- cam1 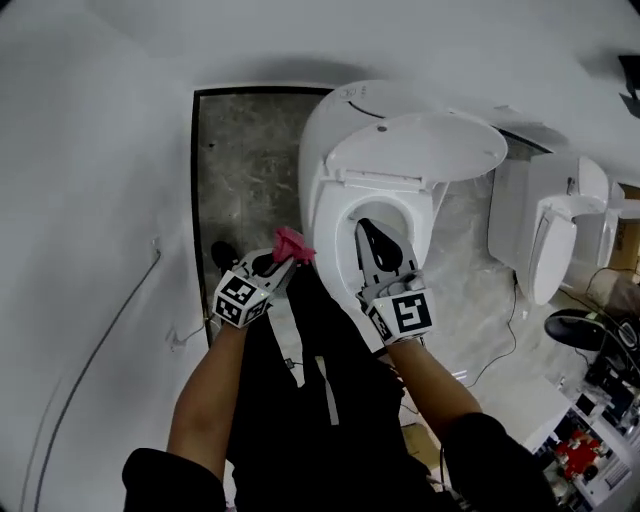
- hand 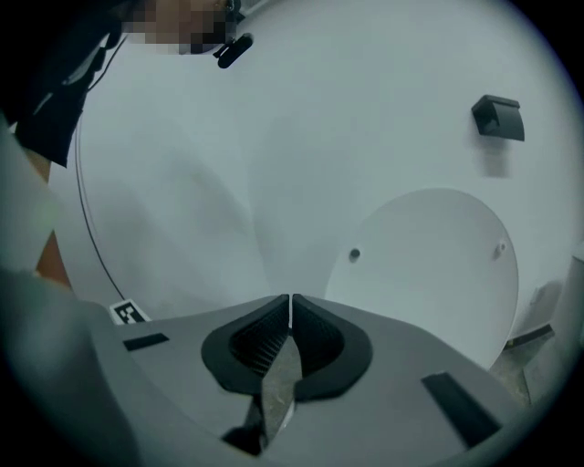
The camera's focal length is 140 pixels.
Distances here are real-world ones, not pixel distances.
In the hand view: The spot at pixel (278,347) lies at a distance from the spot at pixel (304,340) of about 21 millimeters.
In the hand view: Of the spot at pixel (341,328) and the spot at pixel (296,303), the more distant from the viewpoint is the spot at pixel (296,303).
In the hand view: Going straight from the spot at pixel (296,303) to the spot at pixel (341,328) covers 42 millimeters.
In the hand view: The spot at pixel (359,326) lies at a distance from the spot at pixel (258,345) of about 60 millimeters.
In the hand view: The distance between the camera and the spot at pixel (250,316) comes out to 72 millimeters.
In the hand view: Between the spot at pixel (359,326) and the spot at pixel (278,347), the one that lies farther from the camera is the spot at pixel (278,347).
